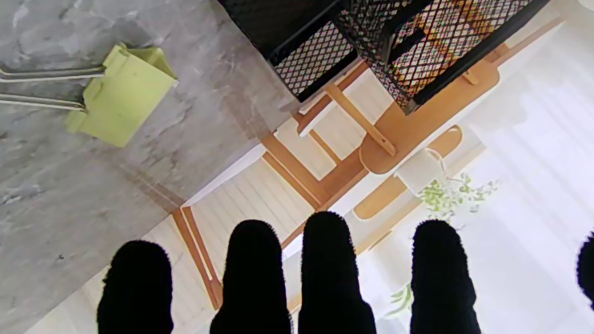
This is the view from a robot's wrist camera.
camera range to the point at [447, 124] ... 45.8 cm
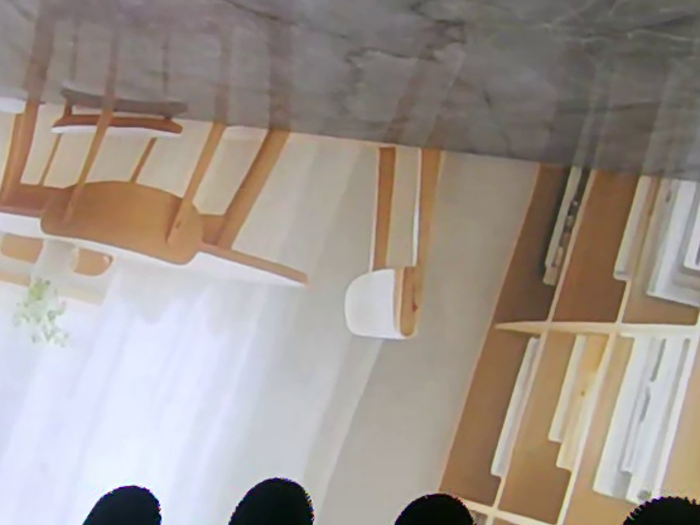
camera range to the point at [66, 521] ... 47.1 cm
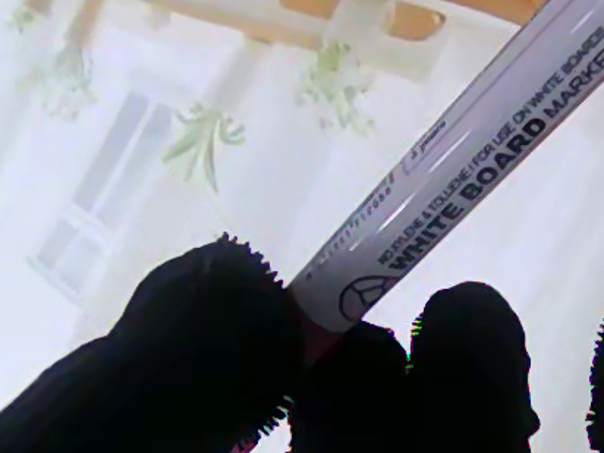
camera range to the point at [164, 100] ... 61.1 cm
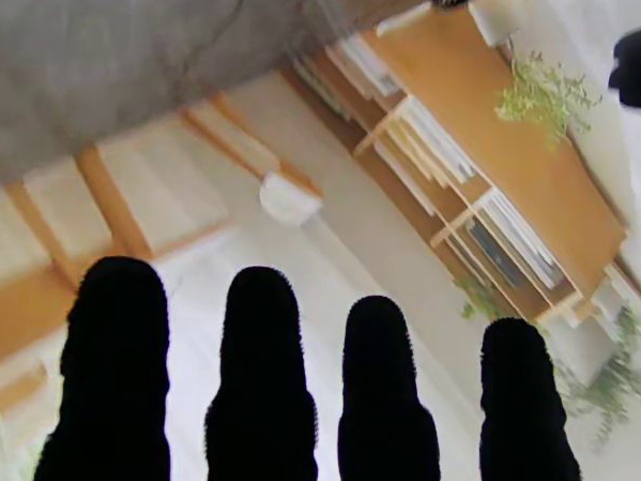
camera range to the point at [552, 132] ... 63.1 cm
